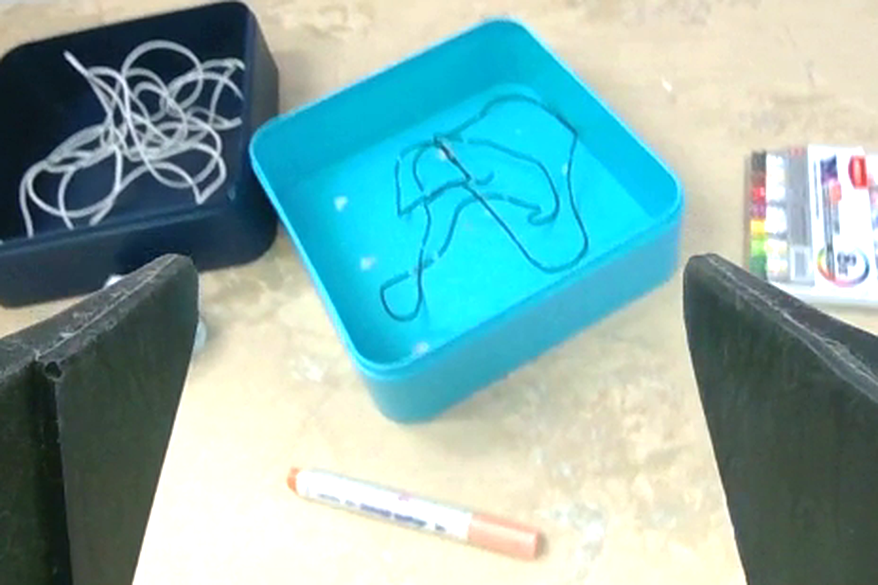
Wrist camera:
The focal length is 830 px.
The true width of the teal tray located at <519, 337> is 195 mm.
